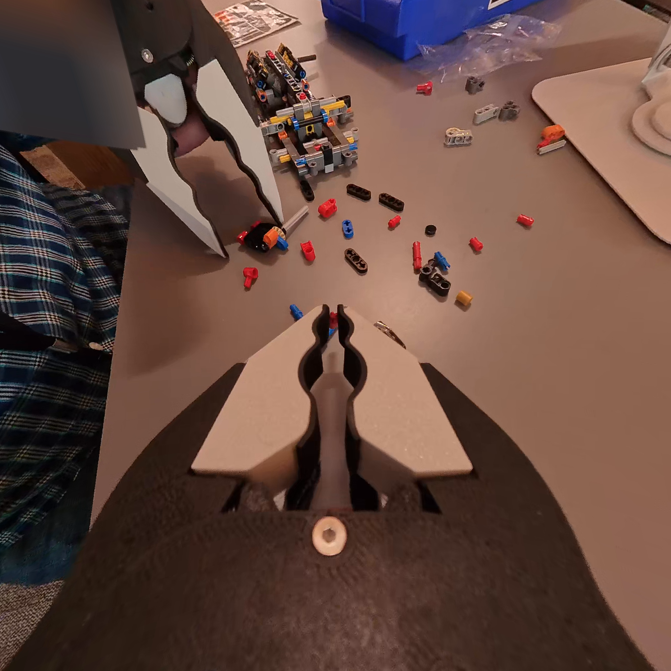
Operator: Tell me: the point at (121, 309) or the point at (513, 338), which is nearer the camera?
[A] the point at (121, 309)
[B] the point at (513, 338)
Robot: B
Operator: Tell me: the point at (235, 28) or the point at (580, 275), which is nearer the camera?
[A] the point at (235, 28)
[B] the point at (580, 275)
Robot: B
Operator: Tell me: the point at (187, 289) or the point at (300, 329), which is nearer the camera?
[A] the point at (300, 329)
[B] the point at (187, 289)
Robot: A
Operator: What's the camera's distance to the point at (620, 225)?
[A] 0.204 meters
[B] 0.336 meters
Robot: A
Operator: Distance from the point at (235, 28) to the point at (620, 225)?
[A] 0.561 meters
[B] 1.035 meters
Robot: A
Operator: How far does the point at (300, 329) sit from the point at (187, 289)?
[A] 0.293 meters
[B] 0.148 meters
Robot: B
